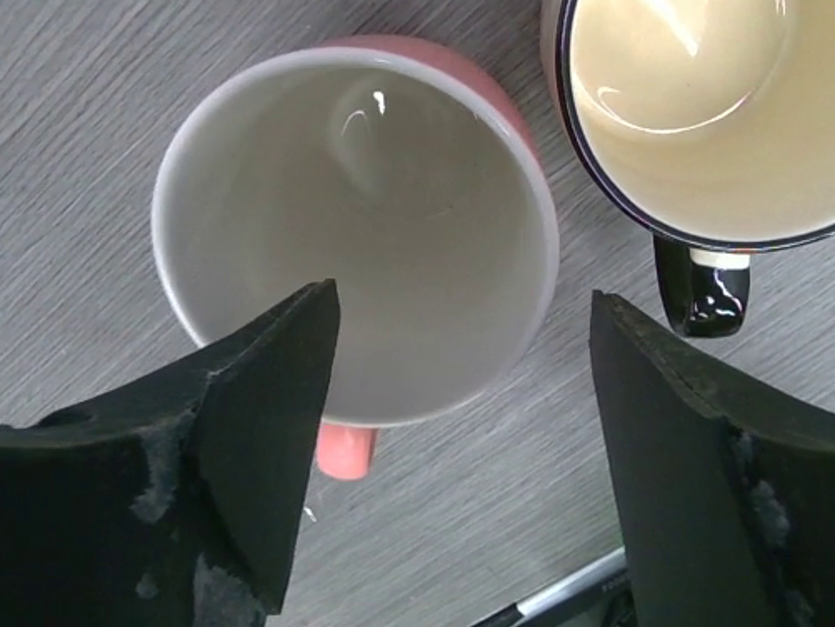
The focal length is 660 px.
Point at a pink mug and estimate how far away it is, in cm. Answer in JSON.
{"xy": [367, 162], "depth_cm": 22.3}
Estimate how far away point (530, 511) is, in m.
0.28
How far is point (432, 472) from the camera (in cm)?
27.5
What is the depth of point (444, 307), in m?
0.17
